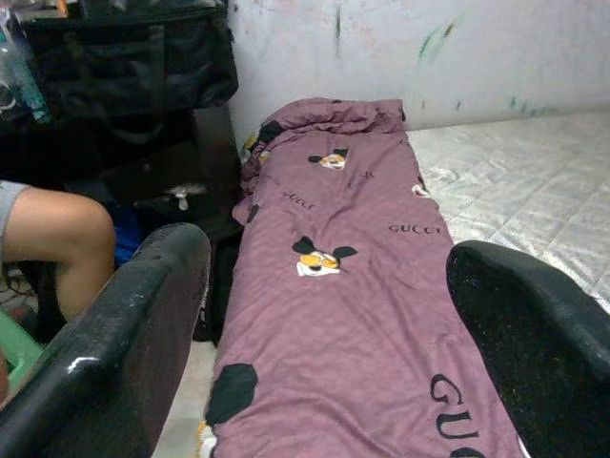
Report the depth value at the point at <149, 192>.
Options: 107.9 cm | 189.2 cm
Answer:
107.9 cm
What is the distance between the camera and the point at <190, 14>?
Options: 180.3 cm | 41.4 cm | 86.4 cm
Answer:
86.4 cm
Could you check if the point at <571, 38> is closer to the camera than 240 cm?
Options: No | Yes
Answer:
Yes
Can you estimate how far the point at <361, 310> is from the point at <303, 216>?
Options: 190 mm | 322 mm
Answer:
322 mm
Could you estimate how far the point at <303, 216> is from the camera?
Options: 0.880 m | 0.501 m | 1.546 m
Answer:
0.880 m
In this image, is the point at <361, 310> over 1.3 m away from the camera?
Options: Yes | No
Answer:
No
